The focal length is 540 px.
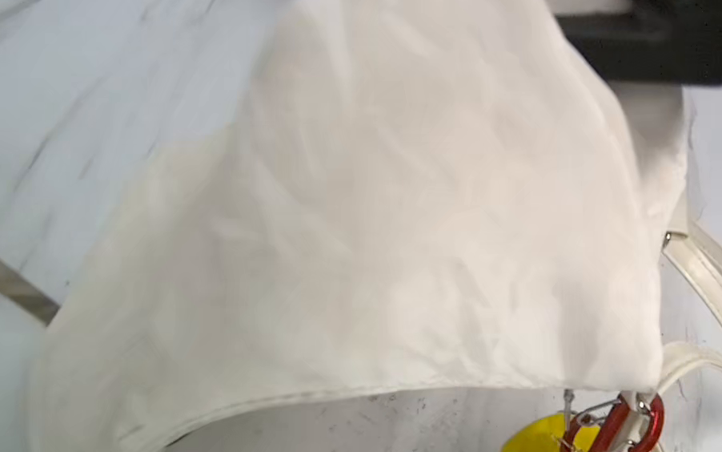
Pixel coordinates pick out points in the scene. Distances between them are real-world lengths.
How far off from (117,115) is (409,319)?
1.352ft

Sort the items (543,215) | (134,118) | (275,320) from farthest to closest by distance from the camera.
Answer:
1. (134,118)
2. (275,320)
3. (543,215)

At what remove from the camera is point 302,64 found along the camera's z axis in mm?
110

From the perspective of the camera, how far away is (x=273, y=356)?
13.0 cm

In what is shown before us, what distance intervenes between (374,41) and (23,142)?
0.426 metres

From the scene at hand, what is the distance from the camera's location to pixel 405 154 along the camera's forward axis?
4.15 inches

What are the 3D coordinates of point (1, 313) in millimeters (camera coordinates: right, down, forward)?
(-198, 53, 392)

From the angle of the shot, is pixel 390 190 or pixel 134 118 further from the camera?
pixel 134 118

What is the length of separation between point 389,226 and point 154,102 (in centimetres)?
41.0

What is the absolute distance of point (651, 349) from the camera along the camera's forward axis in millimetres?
102

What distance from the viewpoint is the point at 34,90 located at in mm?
496

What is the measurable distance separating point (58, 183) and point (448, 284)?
0.395m

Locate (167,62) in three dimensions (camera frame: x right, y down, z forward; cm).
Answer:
(-13.7, -11.5, 50.8)

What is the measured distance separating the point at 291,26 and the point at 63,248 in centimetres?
35.0

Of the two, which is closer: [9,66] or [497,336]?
[497,336]

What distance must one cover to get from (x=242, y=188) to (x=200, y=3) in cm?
46.5

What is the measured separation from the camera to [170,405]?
153 mm

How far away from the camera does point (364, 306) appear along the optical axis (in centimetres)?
11.8

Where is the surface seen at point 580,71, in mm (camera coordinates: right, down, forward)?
(38, -25, 90)

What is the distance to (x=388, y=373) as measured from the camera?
12.1 centimetres

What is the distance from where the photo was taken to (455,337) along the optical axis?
0.375 ft

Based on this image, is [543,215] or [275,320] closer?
[543,215]

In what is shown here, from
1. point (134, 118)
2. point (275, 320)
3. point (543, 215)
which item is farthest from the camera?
point (134, 118)
